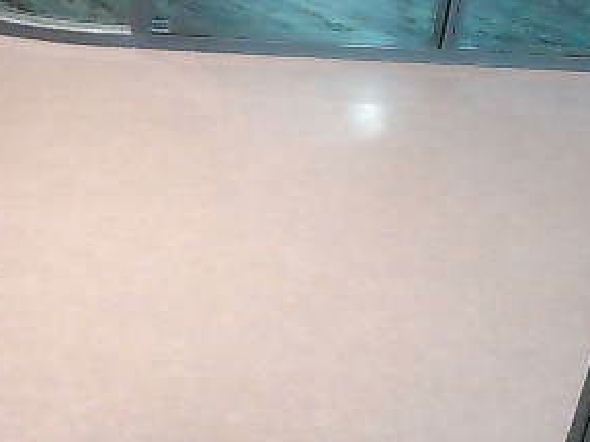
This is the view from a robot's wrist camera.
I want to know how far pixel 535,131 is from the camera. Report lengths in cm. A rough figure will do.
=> I'd estimate 241 cm.
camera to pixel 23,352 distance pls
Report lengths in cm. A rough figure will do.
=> Approximately 148 cm.
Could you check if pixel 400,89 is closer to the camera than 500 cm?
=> yes
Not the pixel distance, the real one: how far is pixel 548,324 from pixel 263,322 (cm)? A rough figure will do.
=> Looks like 52 cm.
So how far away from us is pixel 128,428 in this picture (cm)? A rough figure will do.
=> Maybe 137 cm.
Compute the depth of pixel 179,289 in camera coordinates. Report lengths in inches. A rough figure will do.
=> Somewhere near 65 in.
